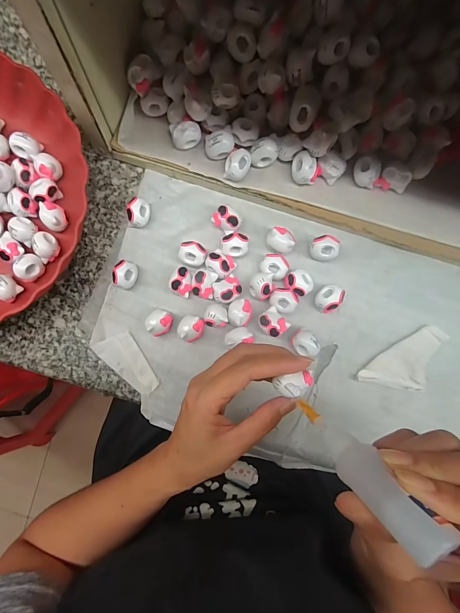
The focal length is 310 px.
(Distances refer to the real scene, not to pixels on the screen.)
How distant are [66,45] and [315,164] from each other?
0.655 feet

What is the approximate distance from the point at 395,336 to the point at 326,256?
0.100 meters

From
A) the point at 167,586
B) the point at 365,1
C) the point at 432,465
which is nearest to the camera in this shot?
the point at 432,465

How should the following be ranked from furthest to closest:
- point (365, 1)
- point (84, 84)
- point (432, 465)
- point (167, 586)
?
point (365, 1)
point (84, 84)
point (167, 586)
point (432, 465)

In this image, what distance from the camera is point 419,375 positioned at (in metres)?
0.303

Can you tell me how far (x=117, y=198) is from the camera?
31.0cm

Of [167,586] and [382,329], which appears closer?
[167,586]

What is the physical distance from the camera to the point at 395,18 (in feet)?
0.998

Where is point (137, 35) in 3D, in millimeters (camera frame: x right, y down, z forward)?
(-80, -223, 279)

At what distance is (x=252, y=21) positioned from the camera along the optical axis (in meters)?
0.268

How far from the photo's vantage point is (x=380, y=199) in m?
0.309

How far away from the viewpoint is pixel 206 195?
0.315 meters

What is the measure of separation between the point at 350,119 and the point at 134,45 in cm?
19.0

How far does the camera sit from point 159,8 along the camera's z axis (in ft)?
0.893

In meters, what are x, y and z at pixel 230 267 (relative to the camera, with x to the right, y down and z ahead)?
(-0.002, -0.033, 0.293)

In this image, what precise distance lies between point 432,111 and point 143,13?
0.251 metres

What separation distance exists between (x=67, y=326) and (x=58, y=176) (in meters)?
0.142

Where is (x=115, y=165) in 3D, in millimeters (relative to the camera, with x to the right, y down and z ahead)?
(-115, -136, 313)

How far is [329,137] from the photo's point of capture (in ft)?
0.918

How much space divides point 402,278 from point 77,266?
1.011ft

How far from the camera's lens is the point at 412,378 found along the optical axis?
0.302 metres

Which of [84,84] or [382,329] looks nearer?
[84,84]

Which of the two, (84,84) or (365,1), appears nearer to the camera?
(84,84)
